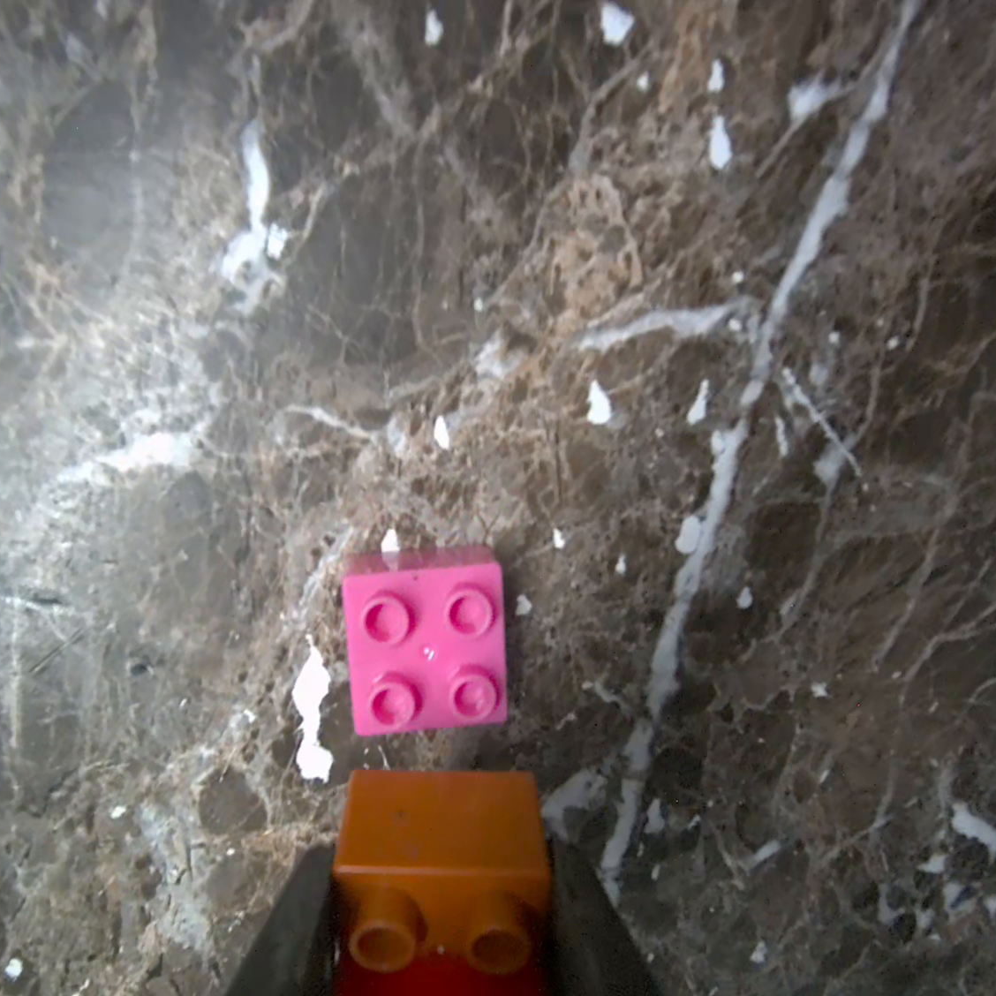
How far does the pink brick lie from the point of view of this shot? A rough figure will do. 5 inches.
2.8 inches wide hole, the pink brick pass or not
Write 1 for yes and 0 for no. 1
